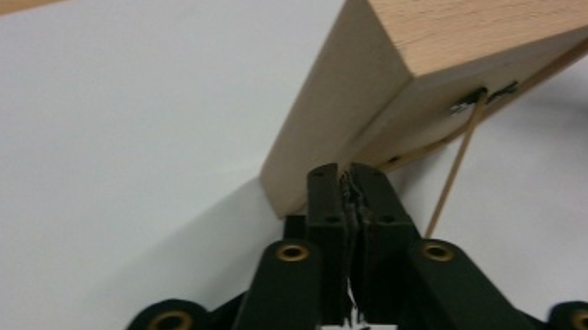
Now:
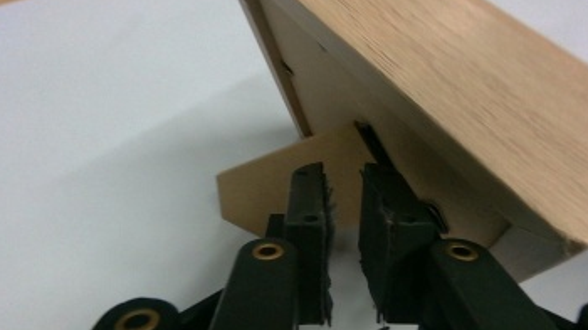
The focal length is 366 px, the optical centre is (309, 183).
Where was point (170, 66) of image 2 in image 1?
[220, 39]
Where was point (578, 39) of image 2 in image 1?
hidden
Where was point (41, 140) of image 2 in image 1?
[124, 86]
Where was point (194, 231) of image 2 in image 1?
[246, 149]
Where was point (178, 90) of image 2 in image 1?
[228, 55]
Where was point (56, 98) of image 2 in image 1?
[132, 59]
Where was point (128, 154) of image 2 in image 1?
[192, 97]
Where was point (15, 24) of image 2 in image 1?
[97, 8]
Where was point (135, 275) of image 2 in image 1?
[203, 175]
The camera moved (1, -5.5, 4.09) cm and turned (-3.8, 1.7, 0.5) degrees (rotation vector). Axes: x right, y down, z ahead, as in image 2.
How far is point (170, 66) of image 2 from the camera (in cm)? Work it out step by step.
Same point in image 1: (220, 39)
Lens distortion: small
With the camera's turn undone = (220, 39) rotated by (3.8, -1.7, -0.5) degrees = (204, 10)
Parallax in y = 10 - 66 = -56 px
Pixels from centre = 10 - 183 = -173 px
Depth = (focal length * move down - pixels from centre * move ahead) / parallax = (366 * (-5.5) - (-173) * 4.09) / (-56) = (-2013 - (-707.57)) / (-56) = -1305.43 / (-56) = 23.3 cm
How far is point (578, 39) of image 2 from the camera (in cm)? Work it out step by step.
Same point in image 1: hidden, so can't triangulate
Depth by eye ≈ 31.5 cm
